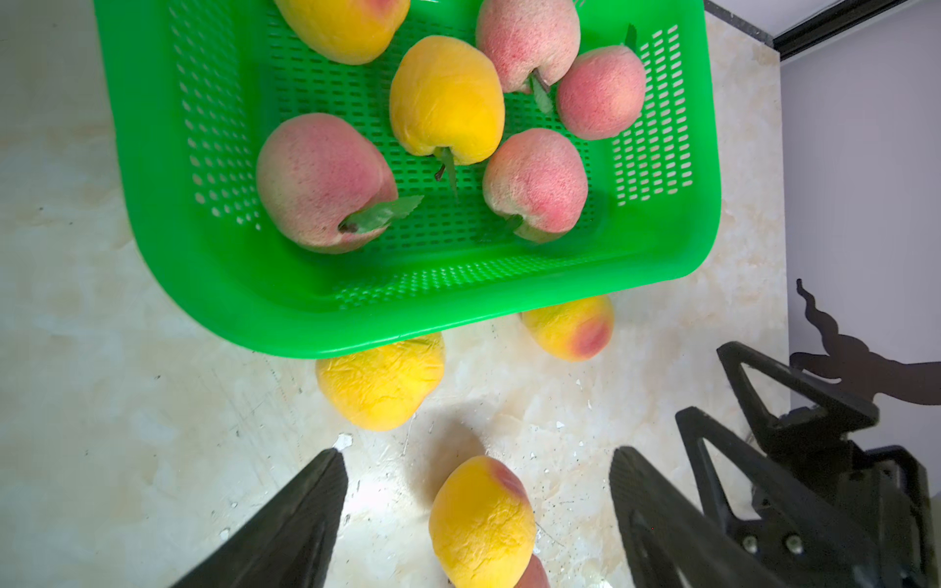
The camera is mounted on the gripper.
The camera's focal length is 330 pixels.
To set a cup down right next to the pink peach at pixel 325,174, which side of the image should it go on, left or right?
left

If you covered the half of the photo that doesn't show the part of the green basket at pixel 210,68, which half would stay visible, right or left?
left

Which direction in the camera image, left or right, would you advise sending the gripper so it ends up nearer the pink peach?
left

